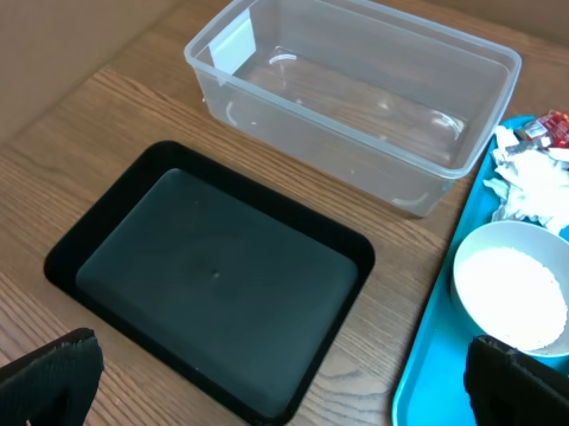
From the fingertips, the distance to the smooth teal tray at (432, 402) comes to 291 mm.
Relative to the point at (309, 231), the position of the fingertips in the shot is lower.
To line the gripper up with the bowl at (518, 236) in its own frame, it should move 220 mm to the right and 105 mm down.
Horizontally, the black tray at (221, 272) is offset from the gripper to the left.
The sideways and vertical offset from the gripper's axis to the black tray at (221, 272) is 65 mm to the left and 153 mm down.
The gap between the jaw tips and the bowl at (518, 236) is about 346 mm.
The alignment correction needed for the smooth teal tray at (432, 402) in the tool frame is 126 mm to the right and 215 mm down.
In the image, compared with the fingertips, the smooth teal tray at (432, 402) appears lower.
